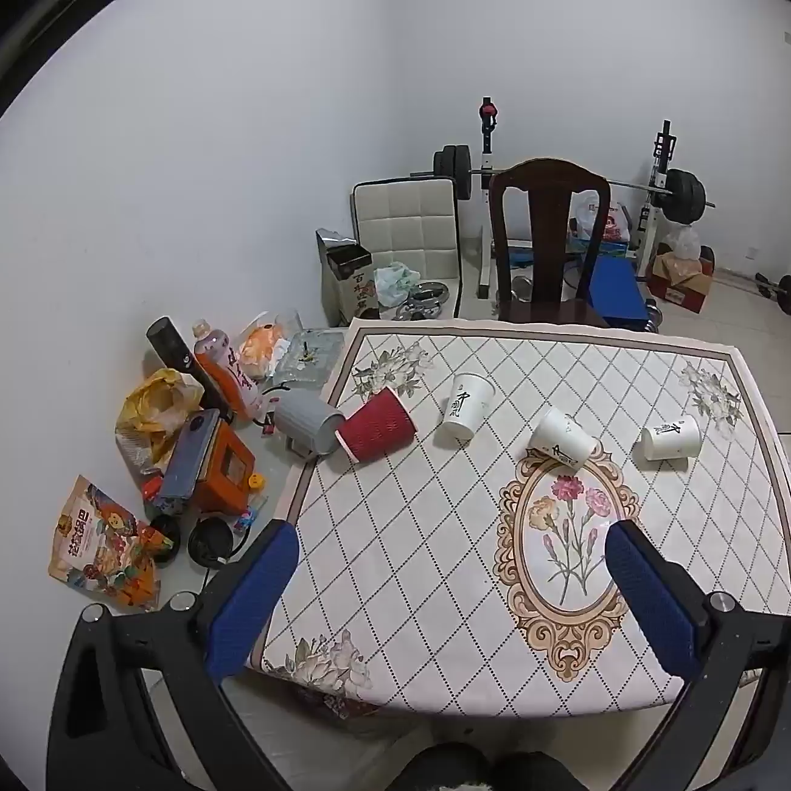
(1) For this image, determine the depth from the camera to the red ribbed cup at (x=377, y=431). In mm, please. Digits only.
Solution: 553
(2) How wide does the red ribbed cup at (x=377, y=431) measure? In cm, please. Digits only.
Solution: 11.1
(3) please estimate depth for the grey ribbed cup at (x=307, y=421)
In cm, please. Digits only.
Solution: 55.2
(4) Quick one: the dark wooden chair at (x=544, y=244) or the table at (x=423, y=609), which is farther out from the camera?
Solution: dark wooden chair
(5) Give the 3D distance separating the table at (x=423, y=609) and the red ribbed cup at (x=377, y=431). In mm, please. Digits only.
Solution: 266
